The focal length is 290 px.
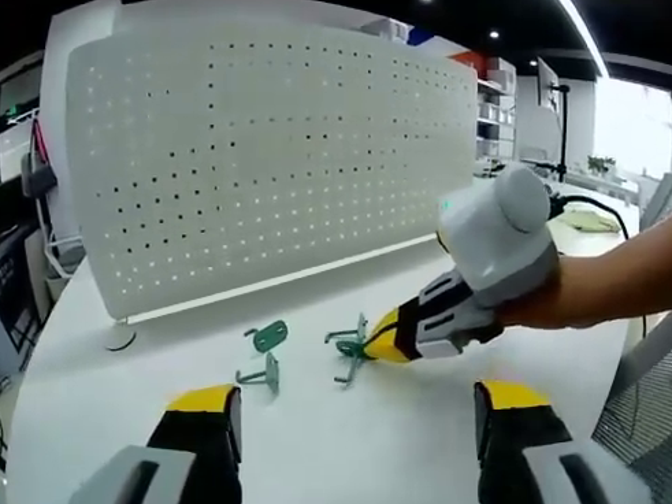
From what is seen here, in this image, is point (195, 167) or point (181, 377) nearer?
point (181, 377)

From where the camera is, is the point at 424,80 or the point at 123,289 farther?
the point at 424,80

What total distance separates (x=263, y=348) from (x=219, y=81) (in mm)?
309

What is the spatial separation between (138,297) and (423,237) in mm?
508

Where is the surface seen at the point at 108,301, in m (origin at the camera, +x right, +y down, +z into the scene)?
(-0.306, 0.066, 0.295)

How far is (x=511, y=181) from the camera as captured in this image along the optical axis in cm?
12.8

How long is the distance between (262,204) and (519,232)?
0.312 m

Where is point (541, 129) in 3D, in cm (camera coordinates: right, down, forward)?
(358.8, -218.6, 381.9)

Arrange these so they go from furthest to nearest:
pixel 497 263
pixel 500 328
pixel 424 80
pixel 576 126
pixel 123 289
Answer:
pixel 576 126, pixel 424 80, pixel 123 289, pixel 500 328, pixel 497 263

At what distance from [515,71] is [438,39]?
6.137 feet

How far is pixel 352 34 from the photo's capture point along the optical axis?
0.337m

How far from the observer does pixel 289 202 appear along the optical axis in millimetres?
390

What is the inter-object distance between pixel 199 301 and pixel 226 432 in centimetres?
34.0

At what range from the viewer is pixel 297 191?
0.391 meters

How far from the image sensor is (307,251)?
1.415 feet

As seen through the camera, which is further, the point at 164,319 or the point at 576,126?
the point at 576,126

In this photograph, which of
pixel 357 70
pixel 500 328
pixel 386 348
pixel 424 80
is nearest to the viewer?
pixel 500 328

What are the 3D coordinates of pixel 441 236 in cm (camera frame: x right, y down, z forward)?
(6.5, -1.0, 17.0)

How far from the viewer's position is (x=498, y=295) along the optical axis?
15.6 centimetres

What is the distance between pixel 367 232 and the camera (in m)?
0.479

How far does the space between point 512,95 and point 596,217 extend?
4431mm

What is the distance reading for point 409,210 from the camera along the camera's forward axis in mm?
512

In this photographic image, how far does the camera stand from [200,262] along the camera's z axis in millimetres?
352
